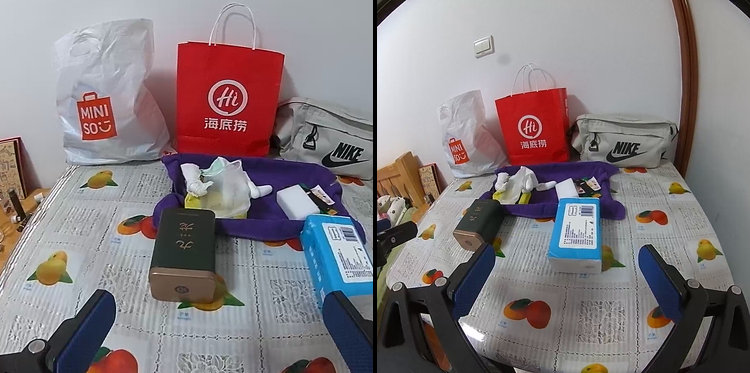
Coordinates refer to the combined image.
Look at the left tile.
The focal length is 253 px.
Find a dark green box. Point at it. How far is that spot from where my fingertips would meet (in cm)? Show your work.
Where the fingertips would meet: at (218, 286), depth: about 13.1 cm
Dark green box: at (184, 248), depth: about 31.2 cm
Forward = object depth - fingertip depth = 31.2 - 13.1 = 18.1 cm
Right of the fingertips: about -4.2 cm
Down from the fingertips: about -0.1 cm
Total distance = sqrt(forward^2 + right^2 + down^2) = sqrt(18.1^2 + (-4.2)^2 + (-0.1)^2) = 18.6 cm
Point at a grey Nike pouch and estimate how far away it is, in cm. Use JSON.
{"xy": [334, 141], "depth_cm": 55.8}
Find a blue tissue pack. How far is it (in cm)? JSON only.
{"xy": [343, 256], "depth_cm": 33.0}
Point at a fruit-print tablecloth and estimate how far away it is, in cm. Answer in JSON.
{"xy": [215, 367], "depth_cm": 26.1}
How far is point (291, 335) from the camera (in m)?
0.298
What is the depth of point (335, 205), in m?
0.478
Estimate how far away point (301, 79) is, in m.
0.589
